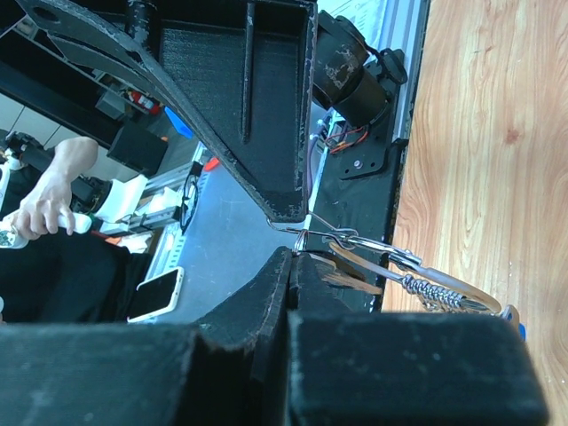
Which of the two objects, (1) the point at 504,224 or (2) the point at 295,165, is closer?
(2) the point at 295,165

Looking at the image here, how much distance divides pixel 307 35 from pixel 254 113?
0.034 meters

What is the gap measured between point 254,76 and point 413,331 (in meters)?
0.128

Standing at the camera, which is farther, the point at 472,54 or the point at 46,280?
the point at 46,280

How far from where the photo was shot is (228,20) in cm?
14.1

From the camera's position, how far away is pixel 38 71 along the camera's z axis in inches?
141.97

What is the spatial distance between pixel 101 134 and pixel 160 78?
4.174 meters

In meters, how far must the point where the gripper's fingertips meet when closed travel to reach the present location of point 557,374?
0.226

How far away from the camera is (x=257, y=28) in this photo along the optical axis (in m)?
0.142

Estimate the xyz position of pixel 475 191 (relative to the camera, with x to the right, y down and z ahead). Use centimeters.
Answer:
(18.2, -2.1, 35.0)

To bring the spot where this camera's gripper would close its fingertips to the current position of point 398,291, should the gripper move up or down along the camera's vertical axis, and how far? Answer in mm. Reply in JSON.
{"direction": "down", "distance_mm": 59}

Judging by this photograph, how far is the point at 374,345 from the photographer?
0.032 m

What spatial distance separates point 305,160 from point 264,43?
0.047m

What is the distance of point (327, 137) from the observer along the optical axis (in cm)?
55.6

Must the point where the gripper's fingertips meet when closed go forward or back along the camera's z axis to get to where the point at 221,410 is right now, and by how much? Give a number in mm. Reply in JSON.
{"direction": "back", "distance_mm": 100}

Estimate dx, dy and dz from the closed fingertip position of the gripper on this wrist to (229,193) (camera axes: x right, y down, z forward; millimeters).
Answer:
(-104, -54, 567)

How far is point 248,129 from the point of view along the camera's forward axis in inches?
5.61

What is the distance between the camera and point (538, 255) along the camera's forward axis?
28.5cm

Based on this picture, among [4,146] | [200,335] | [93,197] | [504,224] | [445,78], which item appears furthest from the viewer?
[93,197]

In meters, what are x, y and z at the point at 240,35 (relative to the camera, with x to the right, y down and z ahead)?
(-0.016, -0.067, 0.144)

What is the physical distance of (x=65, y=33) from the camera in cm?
14.2

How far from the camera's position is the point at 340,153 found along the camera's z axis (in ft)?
1.690

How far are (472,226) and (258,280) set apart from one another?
0.290m

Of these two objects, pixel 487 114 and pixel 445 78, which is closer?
pixel 487 114

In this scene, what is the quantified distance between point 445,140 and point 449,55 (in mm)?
130

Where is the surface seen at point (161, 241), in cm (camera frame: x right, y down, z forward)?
(-26.5, 6.3, 85.0)

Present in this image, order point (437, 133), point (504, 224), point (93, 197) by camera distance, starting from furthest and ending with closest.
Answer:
point (93, 197) → point (437, 133) → point (504, 224)
